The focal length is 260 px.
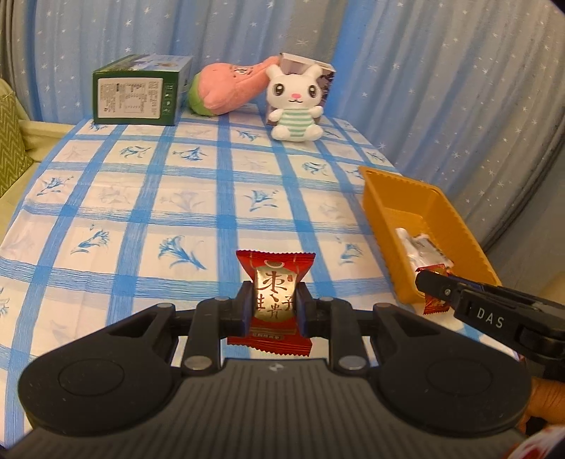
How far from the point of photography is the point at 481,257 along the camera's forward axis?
1.157 ft

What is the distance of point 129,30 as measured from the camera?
2.056 feet

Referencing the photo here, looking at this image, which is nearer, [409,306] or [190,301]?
[190,301]

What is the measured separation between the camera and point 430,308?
192mm

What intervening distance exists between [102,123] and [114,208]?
0.305 meters

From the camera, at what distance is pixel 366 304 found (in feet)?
1.037

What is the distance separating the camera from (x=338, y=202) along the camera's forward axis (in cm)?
46.8

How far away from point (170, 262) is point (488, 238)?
145.1 centimetres

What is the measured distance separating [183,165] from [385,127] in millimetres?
741

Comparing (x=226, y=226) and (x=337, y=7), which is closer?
(x=226, y=226)

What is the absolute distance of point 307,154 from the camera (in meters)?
0.571

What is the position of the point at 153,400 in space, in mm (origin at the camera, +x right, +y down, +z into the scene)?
(-27, 39, 44)

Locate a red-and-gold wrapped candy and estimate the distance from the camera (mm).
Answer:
[274, 300], 139 mm

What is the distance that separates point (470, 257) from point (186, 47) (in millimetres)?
989

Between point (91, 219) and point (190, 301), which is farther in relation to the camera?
point (91, 219)

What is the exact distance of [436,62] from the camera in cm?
65.2

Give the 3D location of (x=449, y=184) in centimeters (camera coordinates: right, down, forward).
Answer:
(78.0, -17.8, 99.6)

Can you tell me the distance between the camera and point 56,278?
225 mm
